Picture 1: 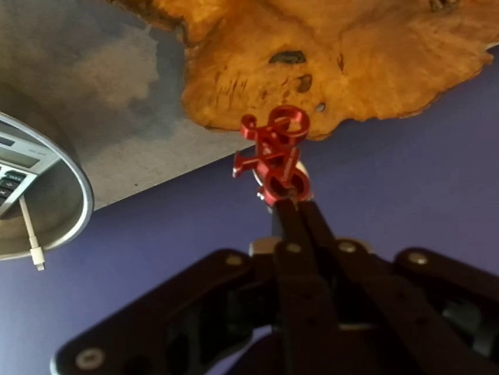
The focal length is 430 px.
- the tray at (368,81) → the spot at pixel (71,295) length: 14.7 inches
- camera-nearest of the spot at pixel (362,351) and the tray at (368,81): the spot at pixel (362,351)
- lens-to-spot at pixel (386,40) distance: 12.2 inches
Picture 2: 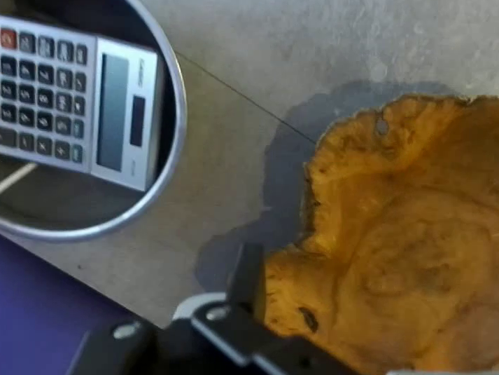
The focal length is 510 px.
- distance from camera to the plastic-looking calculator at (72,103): 14.9 inches
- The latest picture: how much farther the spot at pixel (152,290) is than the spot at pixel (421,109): 4.2 inches
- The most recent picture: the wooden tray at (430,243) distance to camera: 16.1 inches
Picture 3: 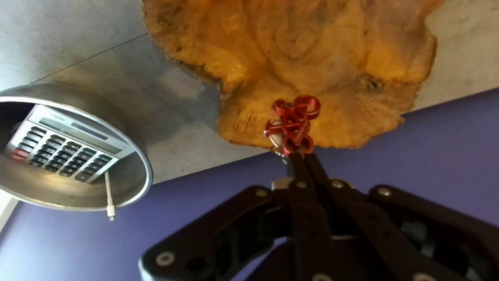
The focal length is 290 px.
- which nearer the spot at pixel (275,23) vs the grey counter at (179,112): the spot at pixel (275,23)
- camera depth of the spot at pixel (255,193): 4.7 inches
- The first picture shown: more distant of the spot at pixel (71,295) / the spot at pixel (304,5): the spot at pixel (71,295)
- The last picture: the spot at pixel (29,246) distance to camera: 21.4 inches
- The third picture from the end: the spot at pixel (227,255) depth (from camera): 4.8 inches
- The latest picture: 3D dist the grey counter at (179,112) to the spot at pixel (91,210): 6.9 inches
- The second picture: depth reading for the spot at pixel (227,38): 16.3 inches
